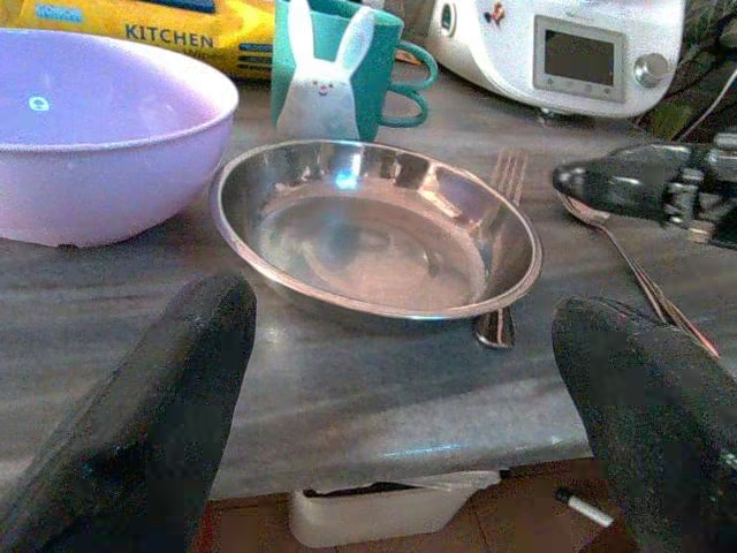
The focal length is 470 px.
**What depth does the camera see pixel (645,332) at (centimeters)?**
7.7

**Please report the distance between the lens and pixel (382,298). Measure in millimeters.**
217

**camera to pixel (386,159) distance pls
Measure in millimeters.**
286

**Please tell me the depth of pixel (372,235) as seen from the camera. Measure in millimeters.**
253

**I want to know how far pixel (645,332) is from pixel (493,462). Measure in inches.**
4.3

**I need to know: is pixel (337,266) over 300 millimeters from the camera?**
No.

